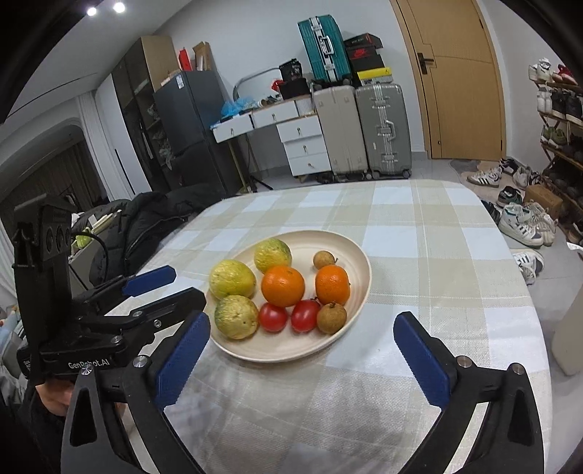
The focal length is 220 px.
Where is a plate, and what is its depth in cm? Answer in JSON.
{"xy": [264, 346], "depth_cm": 21.5}
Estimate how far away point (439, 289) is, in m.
0.211
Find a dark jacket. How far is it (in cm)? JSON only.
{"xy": [136, 231], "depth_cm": 68.2}
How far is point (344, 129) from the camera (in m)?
1.540
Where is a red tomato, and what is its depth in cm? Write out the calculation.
Position in the image: (304, 313)
Endpoints: (301, 332), (308, 299)
Size in the image = sqrt((308 - 301)^2 + (332 - 299)^2) = 34 px
Real size ≈ 3.3 cm
Distance from the camera = focal length * real size / size in the image = 220 * 3.3 / 34 = 21.4 cm
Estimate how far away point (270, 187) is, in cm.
211.5
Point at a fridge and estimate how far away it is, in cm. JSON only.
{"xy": [189, 103], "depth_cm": 160.1}
